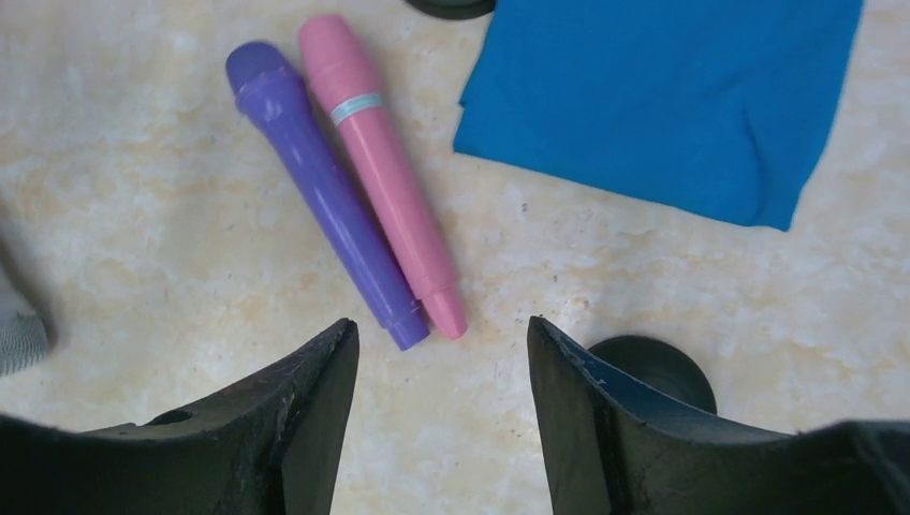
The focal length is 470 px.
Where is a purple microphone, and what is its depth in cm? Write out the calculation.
Position in the image: (266, 83)
Edge pixels: (239, 46), (428, 333)
Apparent size = √((428 - 239)² + (333 - 46)²) = 344 px
Actual size ≈ 23.0 cm
Distance from the camera = focal length × actual size / apparent size = 470 × 23.0 / 344 = 31.4 cm
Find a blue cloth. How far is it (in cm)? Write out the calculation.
Position in the image: (655, 99)
Edge pixels: (487, 33), (832, 120)
Apparent size = √((832 - 487)² + (120 - 33)²) = 356 px
Actual size ≈ 23.4 cm
Distance from the camera = focal length × actual size / apparent size = 470 × 23.4 / 356 = 30.9 cm
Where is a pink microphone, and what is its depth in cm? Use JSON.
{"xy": [346, 85], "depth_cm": 30.4}
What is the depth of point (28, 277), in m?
0.35
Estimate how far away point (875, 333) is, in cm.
33.0
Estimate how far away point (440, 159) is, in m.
0.34
